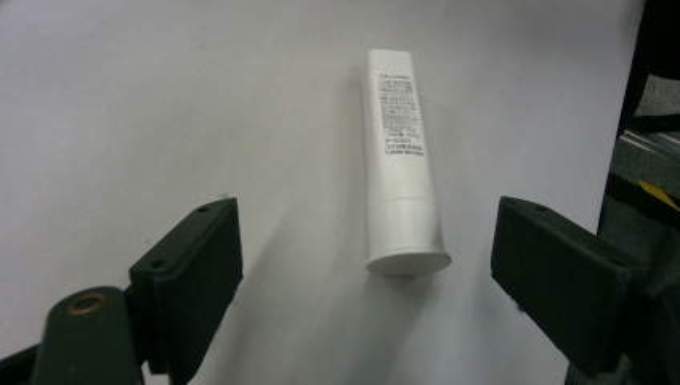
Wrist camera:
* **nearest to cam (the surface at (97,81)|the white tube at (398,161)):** The white tube at (398,161).
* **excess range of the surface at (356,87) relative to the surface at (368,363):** 0.050 metres.
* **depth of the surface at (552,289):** 0.077 metres.
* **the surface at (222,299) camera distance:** 0.080 metres.
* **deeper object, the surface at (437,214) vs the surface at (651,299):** The surface at (437,214).
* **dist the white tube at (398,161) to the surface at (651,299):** 0.072 metres.
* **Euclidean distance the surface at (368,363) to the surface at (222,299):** 0.055 metres.
